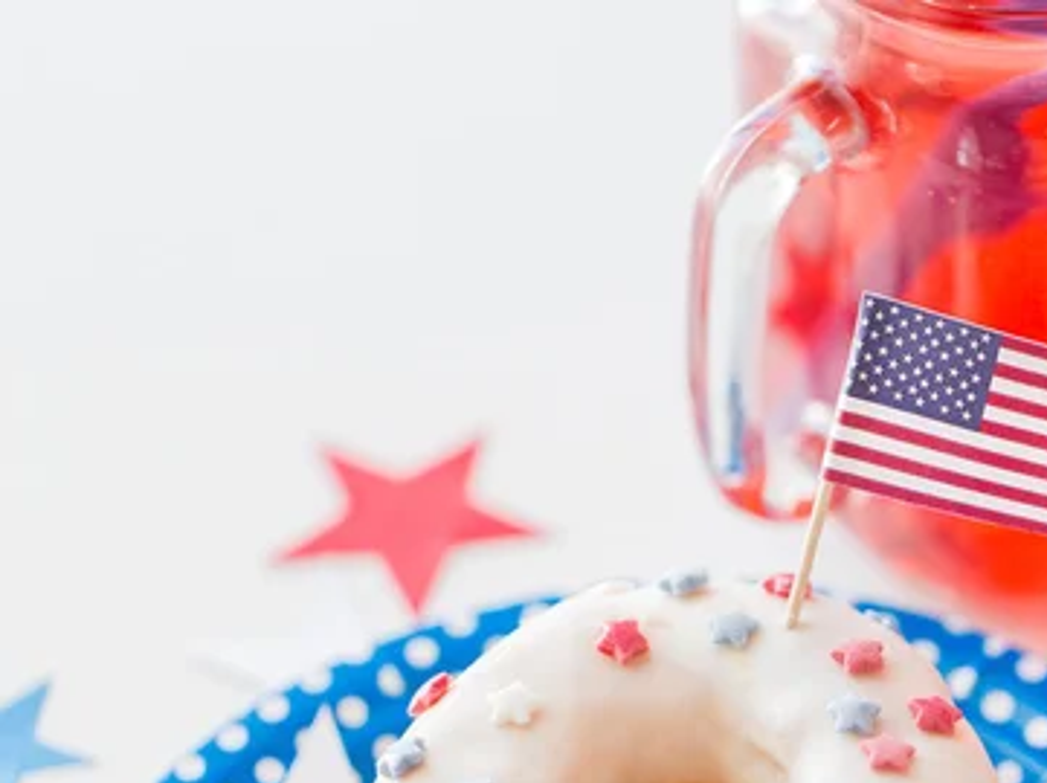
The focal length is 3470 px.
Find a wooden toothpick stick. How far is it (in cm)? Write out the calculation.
Location: (807, 552)
Endpoints: (790, 627), (825, 479)
Apparent size = √((825 − 790)² + (627 − 479)²) = 152 px
Actual size ≈ 1.6 cm
Depth = focal length × actual size ÷ apparent size = 3470 × 1.6 ÷ 152 = 36.5 cm
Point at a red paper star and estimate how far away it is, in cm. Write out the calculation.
Location: (407, 520)
Endpoints: (279, 555), (529, 529)
Apparent size = √((529 − 279)² + (555 − 529)²) = 251 px
Actual size ≈ 3.2 cm
Depth = focal length × actual size ÷ apparent size = 3470 × 3.2 ÷ 251 = 44.2 cm
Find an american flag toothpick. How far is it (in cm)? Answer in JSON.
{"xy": [1010, 436], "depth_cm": 36.9}
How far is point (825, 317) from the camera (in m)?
0.418
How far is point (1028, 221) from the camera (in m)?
0.393
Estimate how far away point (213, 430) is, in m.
0.457
